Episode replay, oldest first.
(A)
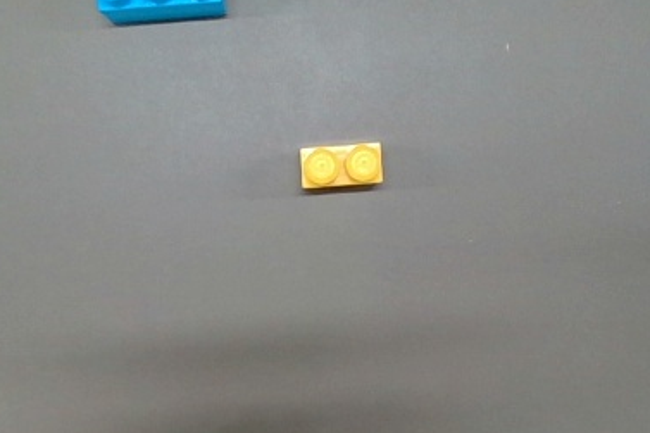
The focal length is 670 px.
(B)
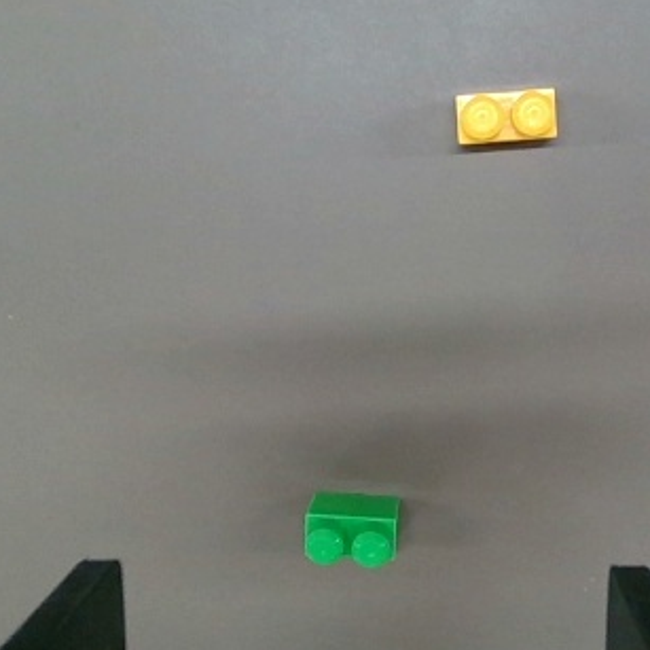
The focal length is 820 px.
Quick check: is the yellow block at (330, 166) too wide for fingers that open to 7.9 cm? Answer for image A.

no

